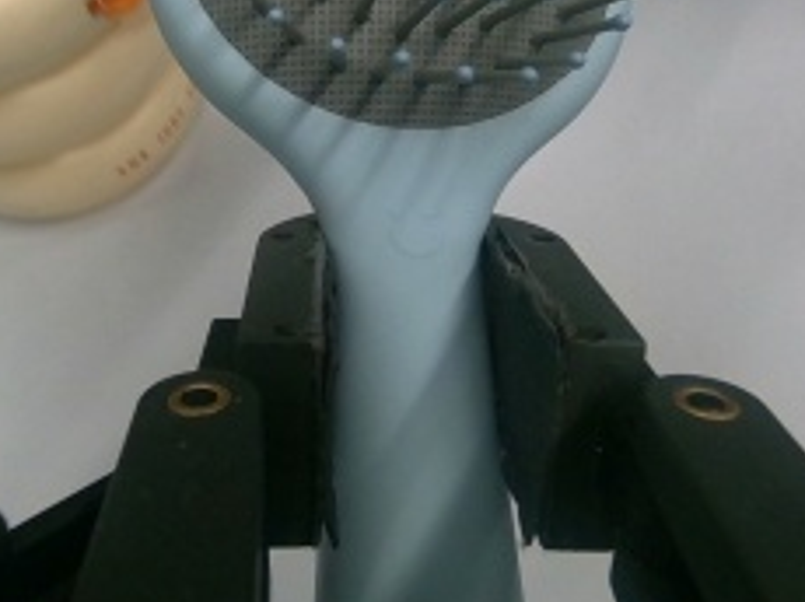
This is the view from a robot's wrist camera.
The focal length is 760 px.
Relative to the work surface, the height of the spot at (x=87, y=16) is 3.2 inches.
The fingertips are 4.9 inches off the work surface.
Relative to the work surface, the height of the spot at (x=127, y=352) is 0.0 inches.
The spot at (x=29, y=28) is 3.4 inches above the work surface.
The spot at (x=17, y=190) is 1.0 inches above the work surface.
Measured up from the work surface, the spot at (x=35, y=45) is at 3.2 inches.
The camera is 9.0 inches above the work surface.
